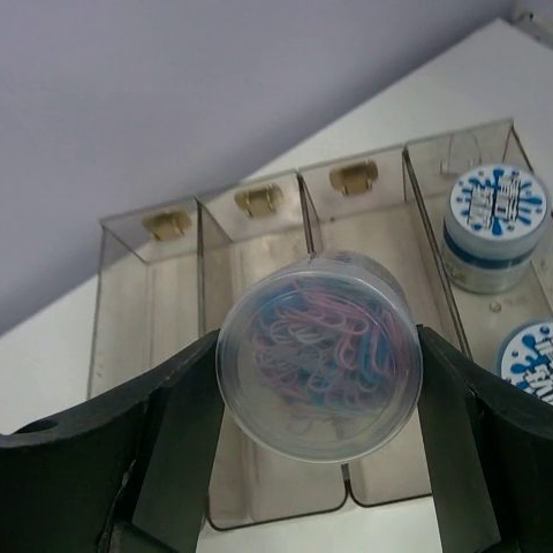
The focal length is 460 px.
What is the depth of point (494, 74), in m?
0.43
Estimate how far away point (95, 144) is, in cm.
34.4
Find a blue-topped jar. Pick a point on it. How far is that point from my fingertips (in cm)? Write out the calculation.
Where the fingertips would meet: at (321, 339), depth ≈ 14.9 cm
Blue-topped jar: at (498, 210), depth ≈ 27.9 cm
Ahead = object depth − fingertip depth = 27.9 − 14.9 = 13.0 cm
Right of the fingertips ≈ 10.4 cm
Down from the fingertips ≈ -6.2 cm
Total distance = √(ahead² + right² + down²) = √(13.0² + 10.4² + (-6.2)²) = 17.8 cm
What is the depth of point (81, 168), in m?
0.35
